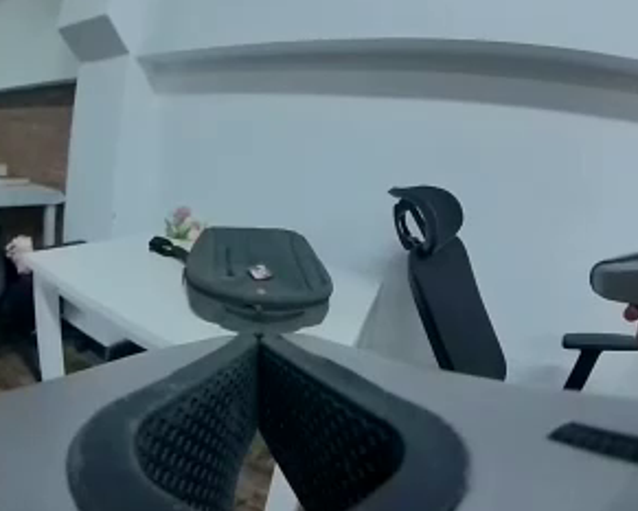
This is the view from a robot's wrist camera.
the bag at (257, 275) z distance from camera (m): 0.75
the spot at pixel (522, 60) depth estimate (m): 0.90
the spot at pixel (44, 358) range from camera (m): 0.74
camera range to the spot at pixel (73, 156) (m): 1.25
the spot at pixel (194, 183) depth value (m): 1.30
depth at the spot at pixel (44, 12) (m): 1.25
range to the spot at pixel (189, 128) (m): 1.26
